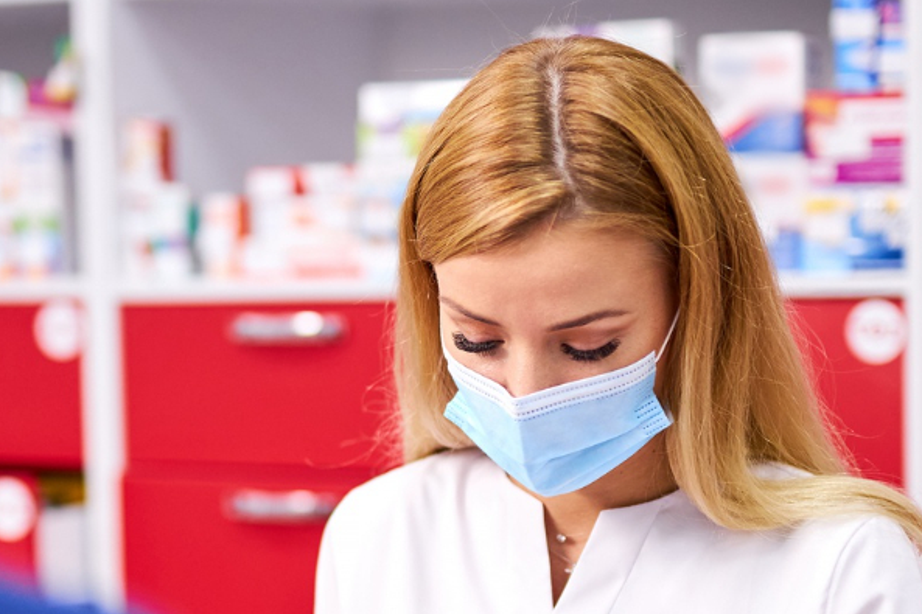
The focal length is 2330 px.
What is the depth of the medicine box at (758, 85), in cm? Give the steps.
Opposite edges: (751, 32), (751, 152)
Real span ≈ 15.0 cm
Span in pixels = 152 − 32 = 120 px
Depth = focal length × real span / span in pixels = 2330 × 15.0 / 120 = 291.2 cm
